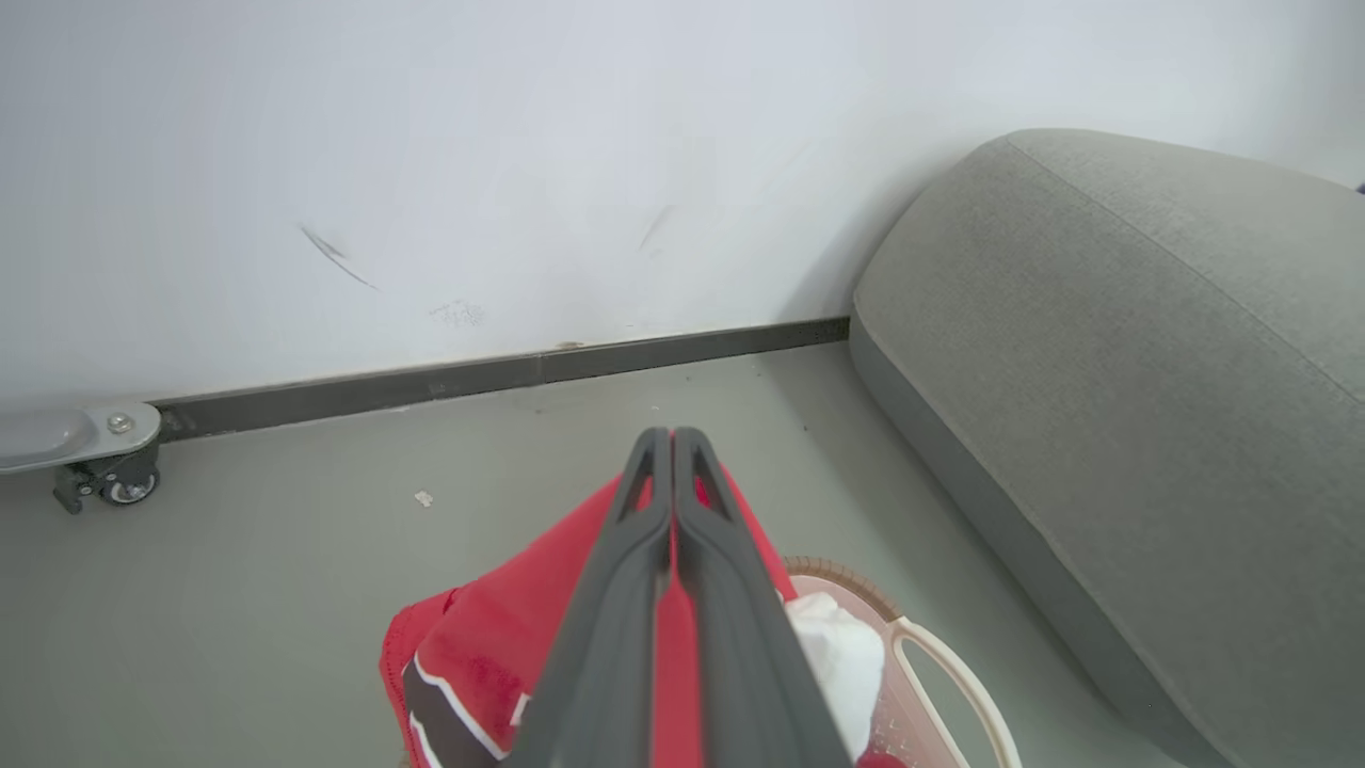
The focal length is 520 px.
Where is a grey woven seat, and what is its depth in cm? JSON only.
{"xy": [1120, 374], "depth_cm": 38.2}
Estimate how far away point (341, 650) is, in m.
0.368
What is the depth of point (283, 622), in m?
0.371
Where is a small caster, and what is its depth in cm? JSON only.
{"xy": [118, 484], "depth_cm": 36.9}
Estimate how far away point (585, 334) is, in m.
0.560
